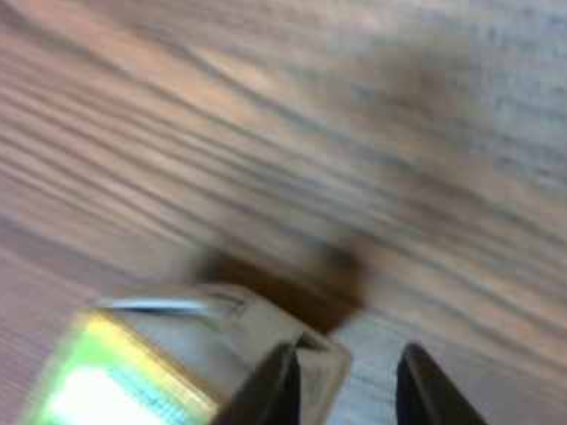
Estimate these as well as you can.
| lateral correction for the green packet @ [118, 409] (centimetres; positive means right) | -4.4 |
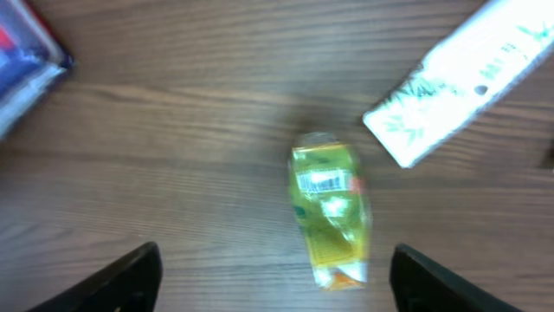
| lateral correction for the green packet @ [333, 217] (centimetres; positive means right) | 4.7 |
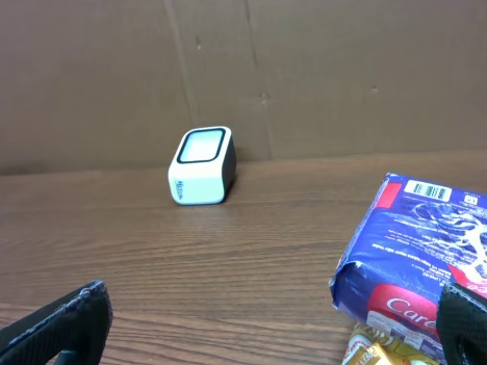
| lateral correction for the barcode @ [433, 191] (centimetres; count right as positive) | 12.6 |
